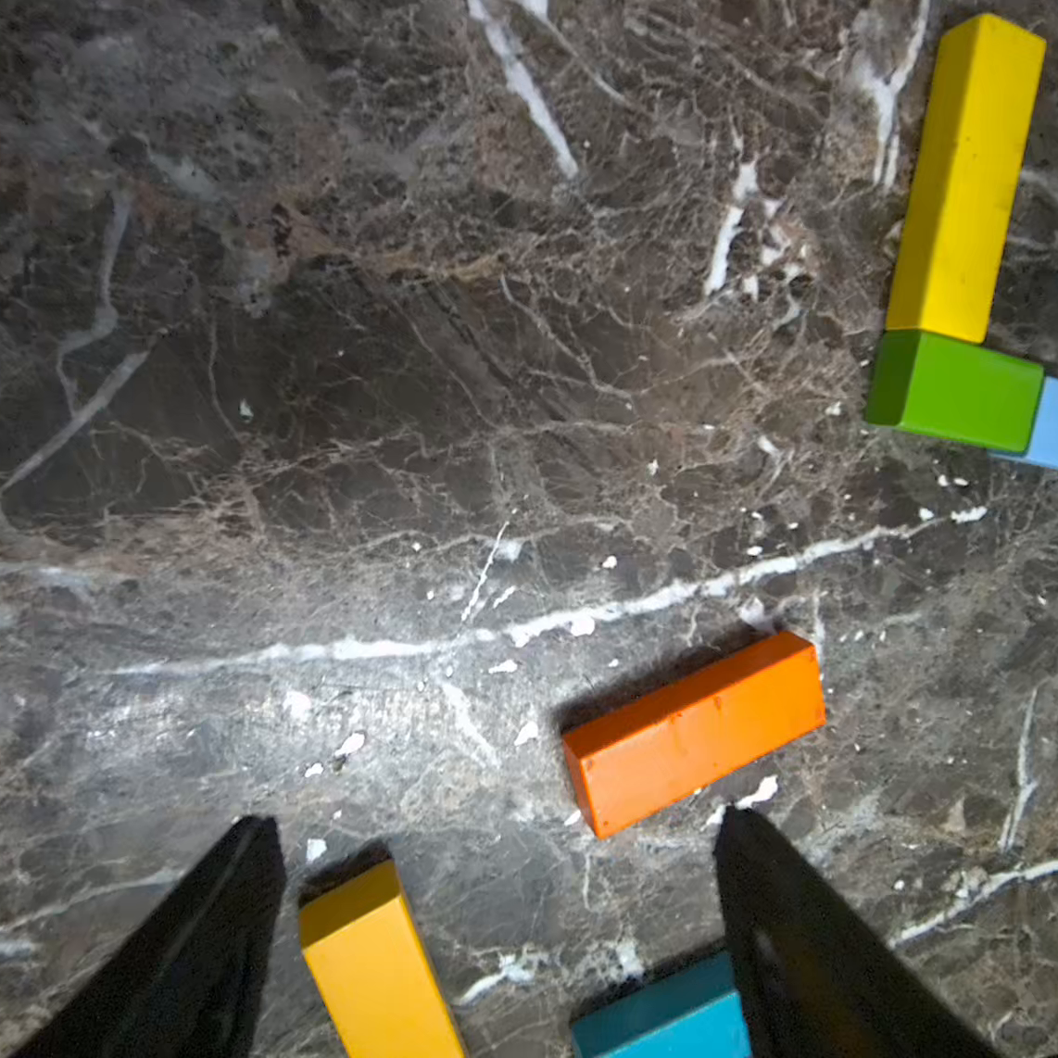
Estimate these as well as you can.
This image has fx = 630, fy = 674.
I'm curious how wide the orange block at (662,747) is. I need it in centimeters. 3.2 cm.
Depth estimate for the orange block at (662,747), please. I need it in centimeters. 19.5 cm.
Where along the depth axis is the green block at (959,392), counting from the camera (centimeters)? 20.7 cm.
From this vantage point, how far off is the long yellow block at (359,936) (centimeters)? 17.3 cm.
